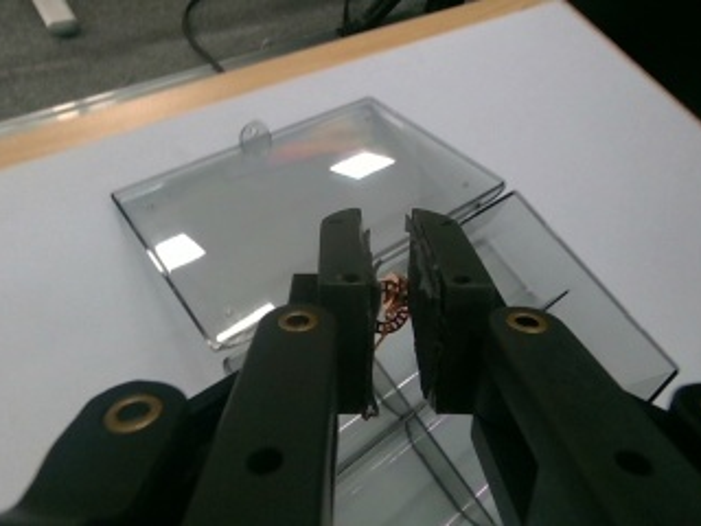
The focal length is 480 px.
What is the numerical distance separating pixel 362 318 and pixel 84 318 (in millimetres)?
198

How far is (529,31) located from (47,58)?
1.146m

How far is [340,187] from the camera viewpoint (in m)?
0.295

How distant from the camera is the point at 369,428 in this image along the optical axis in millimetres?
229

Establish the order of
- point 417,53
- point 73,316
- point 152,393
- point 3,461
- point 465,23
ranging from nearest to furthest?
1. point 152,393
2. point 3,461
3. point 73,316
4. point 417,53
5. point 465,23

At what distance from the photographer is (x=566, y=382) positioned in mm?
62

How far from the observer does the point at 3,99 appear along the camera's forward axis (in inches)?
40.86

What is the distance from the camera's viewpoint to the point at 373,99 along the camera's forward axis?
0.342m

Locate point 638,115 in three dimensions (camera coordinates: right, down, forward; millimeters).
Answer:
(249, -128, 406)

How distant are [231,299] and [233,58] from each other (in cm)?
118.0

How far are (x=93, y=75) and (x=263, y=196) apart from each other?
1.085m

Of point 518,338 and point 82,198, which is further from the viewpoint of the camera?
point 82,198

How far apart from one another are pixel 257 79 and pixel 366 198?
0.130 metres

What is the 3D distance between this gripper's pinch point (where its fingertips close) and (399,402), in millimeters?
131

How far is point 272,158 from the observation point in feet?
0.972

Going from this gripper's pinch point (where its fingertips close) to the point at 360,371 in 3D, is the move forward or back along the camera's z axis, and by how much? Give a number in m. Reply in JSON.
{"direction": "back", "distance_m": 0.026}

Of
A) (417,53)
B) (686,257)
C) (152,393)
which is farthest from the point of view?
(417,53)

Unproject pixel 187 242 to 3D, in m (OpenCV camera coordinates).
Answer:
(-0.087, -0.011, 0.253)

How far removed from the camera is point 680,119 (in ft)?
1.365

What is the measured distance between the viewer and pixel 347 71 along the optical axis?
356 mm

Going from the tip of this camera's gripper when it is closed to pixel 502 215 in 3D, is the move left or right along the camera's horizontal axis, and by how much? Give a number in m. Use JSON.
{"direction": "right", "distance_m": 0.078}

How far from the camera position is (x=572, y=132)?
1.233ft

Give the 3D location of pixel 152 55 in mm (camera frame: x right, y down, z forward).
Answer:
(-497, -519, 1191)

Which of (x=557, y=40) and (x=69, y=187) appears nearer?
(x=69, y=187)

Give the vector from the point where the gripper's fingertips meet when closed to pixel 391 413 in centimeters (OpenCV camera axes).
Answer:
(0.9, 7.2, 12.3)

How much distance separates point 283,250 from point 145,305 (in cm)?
7.5
